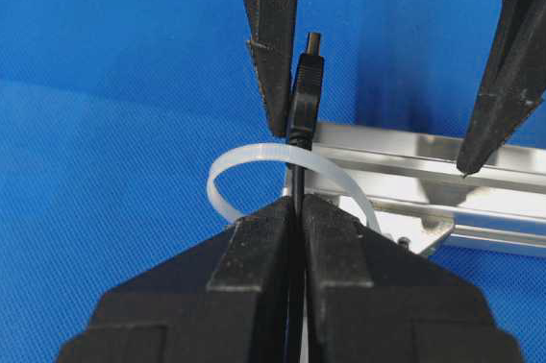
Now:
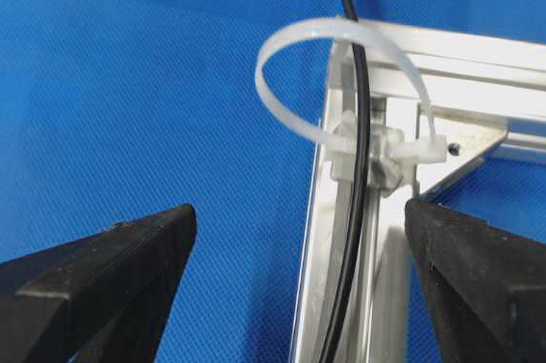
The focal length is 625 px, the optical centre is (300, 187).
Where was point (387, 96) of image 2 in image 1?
[341, 194]
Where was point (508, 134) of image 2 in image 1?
[454, 227]
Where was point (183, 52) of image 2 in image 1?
[150, 147]
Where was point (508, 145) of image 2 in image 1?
[458, 235]
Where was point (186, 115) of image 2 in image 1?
[153, 209]
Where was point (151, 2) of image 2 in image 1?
[121, 100]
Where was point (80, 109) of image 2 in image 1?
[50, 205]
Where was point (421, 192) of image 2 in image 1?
hidden
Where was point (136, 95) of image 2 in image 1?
[105, 190]
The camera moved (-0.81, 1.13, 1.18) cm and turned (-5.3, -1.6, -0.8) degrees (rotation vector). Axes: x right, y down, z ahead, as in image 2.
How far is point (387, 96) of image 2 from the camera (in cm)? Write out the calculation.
Same point in image 1: (341, 194)
Lens distortion: small
With the camera's turn undone = (341, 194) rotated by (5.3, 1.6, 0.8) degrees = (359, 137)
Disparity in y = 137 − 96 = 41 px
Pixels from centre = 137 − 187 = -50 px
Depth = (focal length × move down − pixels from centre × move ahead) / disparity = (625 × 1.13 − (-50) × 1.18) / 41 = (706.25 − (-59)) / 41 = 765.25 / 41 = 18.7 cm
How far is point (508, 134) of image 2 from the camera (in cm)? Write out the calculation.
Same point in image 1: (454, 227)
Lens distortion: small
With the camera's turn undone = (454, 227) rotated by (5.3, 1.6, 0.8) degrees = (472, 171)
Disparity in y = 171 − 134 = 37 px
Pixels from centre = 171 − 187 = -16 px
Depth = (focal length × move down − pixels from centre × move ahead) / disparity = (625 × 1.13 − (-16) × 1.18) / 37 = (706.25 − (-18.88)) / 37 = 725.13 / 37 = 19.6 cm
